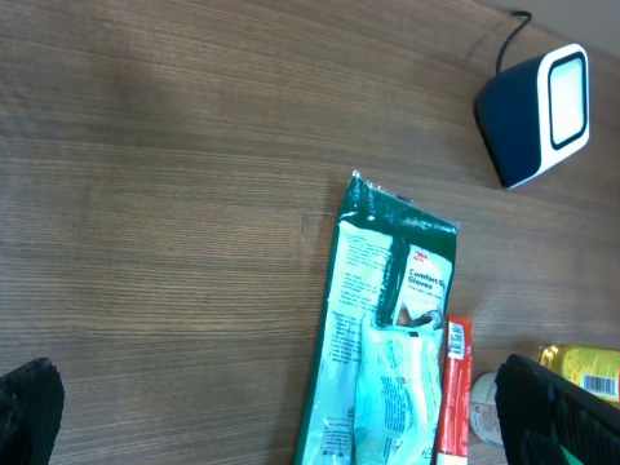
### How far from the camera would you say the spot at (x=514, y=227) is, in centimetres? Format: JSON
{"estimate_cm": 47.6}

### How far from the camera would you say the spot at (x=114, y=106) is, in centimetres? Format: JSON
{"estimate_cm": 29.4}

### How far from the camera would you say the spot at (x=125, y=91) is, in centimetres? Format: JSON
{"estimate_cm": 30.0}

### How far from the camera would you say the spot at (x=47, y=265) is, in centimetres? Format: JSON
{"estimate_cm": 26.0}

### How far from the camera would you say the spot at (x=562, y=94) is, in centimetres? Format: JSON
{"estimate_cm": 41.5}

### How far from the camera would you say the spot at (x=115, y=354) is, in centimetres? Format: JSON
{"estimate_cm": 27.1}

